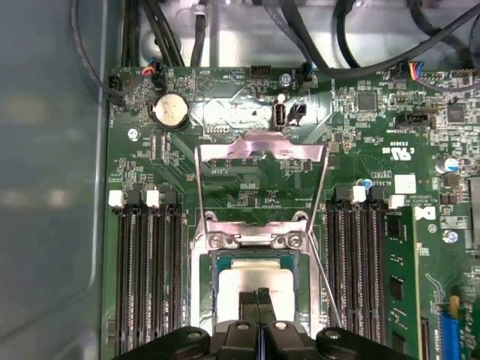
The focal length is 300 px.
What is the 3D position of the coin battery relative to the camera, given as x, y, z in cm with axes x right, y down, z forward?
Answer:
[-4.1, -4.3, 18.0]
